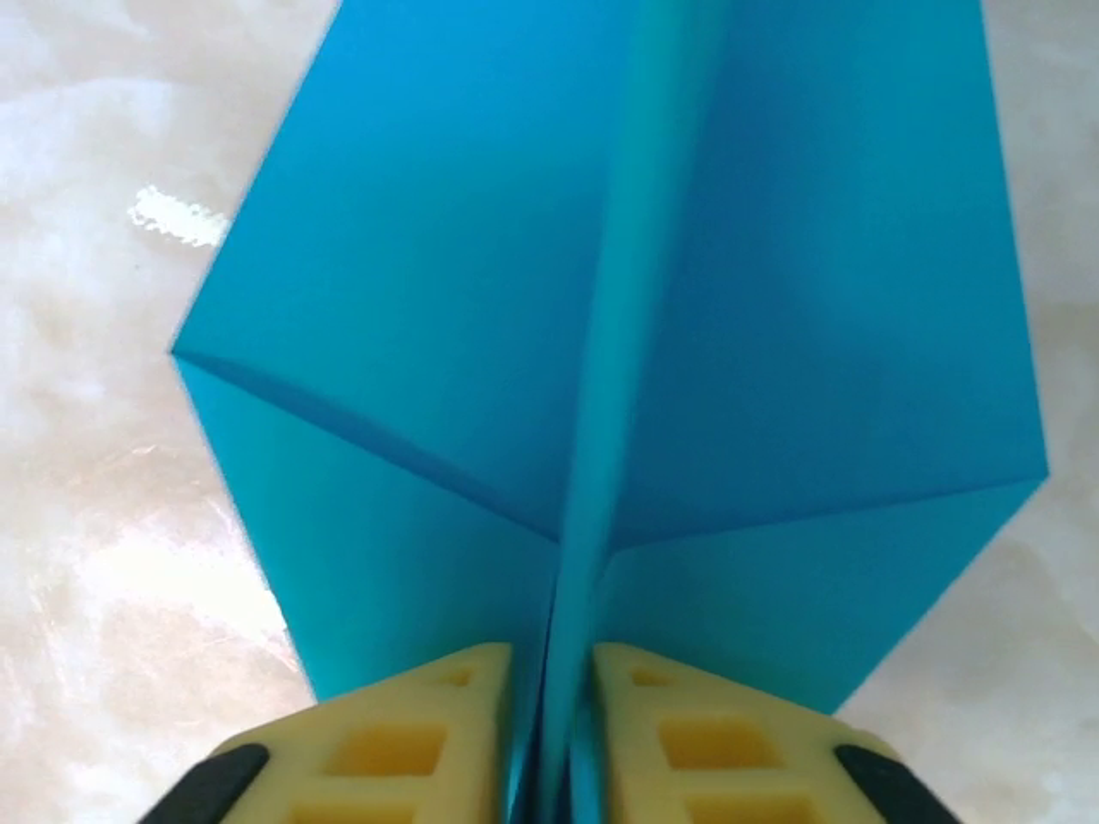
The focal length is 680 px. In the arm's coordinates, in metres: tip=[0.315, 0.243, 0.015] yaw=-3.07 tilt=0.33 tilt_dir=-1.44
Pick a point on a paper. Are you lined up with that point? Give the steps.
Paper: at (624, 339)
Spot straight below the gripper: (555, 639)
Gap right in the image ≈ 0.011 m
Gap up in the image ≈ 0.046 m
Image right, in the arm's axes = (cos(yaw), sin(yaw)) = (cos(-3.07), sin(-3.07)) = (-0.997, -0.072)
Image up, in the arm's axes = (-sin(yaw), cos(yaw)) = (0.072, -0.997)
Move = gap right × image right + gap up × image up = 0.011 × (-0.997, -0.072) + 0.046 × (0.072, -0.997) = (-0.008, -0.047) m
Target = tip + move = (0.315, 0.243) + (-0.008, -0.047) = (0.307, 0.196) m
Length of the move = √((-0.008)² + (-0.047)²) = 0.048 m
Lined up (within 0.02 m)? 0.048 ≥ 0.02, so no
